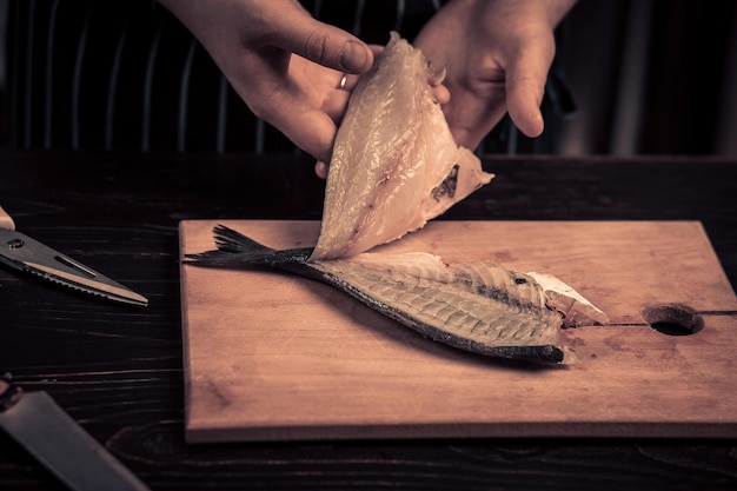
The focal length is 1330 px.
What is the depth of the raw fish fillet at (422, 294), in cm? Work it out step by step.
Opposite edges: (215, 243), (608, 323)
Physical size: about 22.0 cm
Size in pixels = sqrt((608 - 215)^2 + (323 - 243)^2) = 401 px
Depth = focal length * physical size / size in pixels = 1330 * 22.0 / 401 = 73.0 cm
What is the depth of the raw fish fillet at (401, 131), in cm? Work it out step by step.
Opposite edges: (311, 259), (489, 173)
Physical size: about 12.1 cm
Size in pixels = sqrt((489 - 311)^2 + (259 - 173)^2) = 198 px
Depth = focal length * physical size / size in pixels = 1330 * 12.1 / 198 = 81.3 cm
